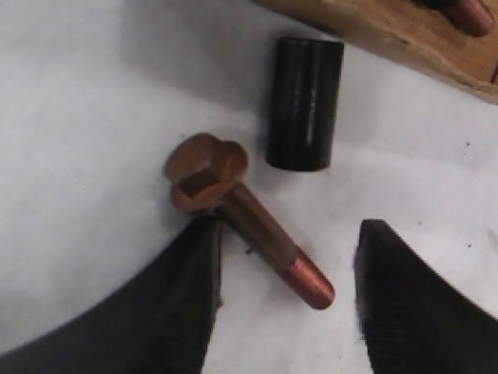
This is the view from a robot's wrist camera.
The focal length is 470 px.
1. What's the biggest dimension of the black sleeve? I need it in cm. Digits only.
3.3
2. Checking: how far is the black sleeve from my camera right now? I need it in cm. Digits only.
11.6
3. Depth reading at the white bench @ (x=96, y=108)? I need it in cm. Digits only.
10.2
